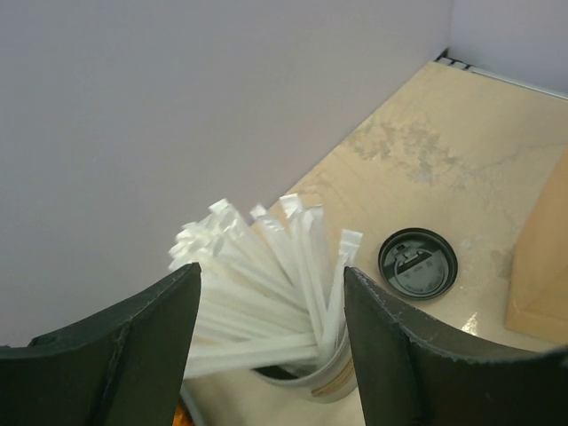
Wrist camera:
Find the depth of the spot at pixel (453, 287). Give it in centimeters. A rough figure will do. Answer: 41 cm
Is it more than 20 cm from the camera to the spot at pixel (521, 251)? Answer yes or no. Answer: yes
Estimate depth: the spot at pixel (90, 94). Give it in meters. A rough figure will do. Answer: 0.31 m
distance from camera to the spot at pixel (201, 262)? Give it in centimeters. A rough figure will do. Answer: 25 cm
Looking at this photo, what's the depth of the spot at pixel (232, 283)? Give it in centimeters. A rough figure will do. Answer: 27 cm
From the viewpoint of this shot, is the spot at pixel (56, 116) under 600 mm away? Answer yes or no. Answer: yes
